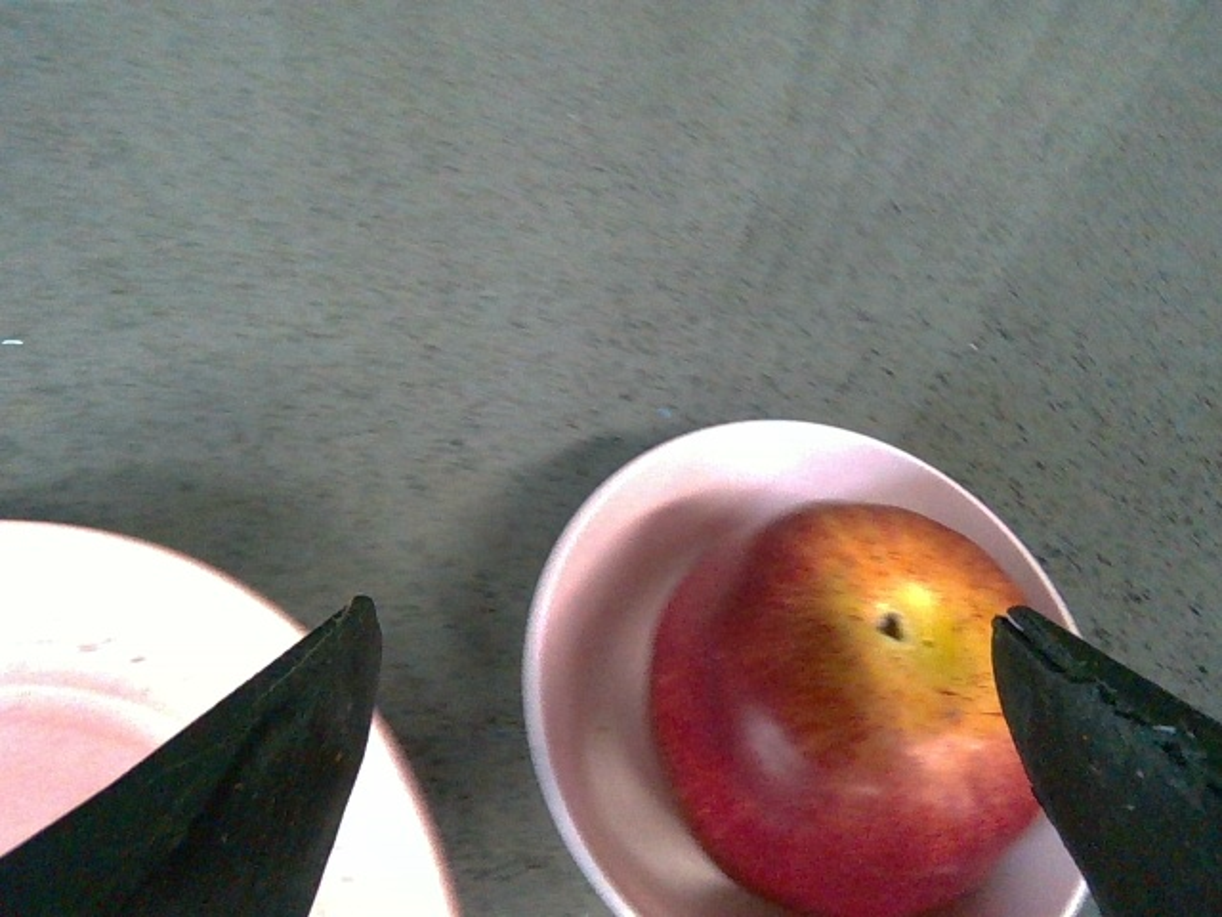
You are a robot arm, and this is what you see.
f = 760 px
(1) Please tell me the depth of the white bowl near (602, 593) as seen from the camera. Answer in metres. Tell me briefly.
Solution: 0.195 m from the camera.
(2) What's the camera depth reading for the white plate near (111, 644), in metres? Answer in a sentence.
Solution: The white plate near (111, 644) sits about 0.180 m away.
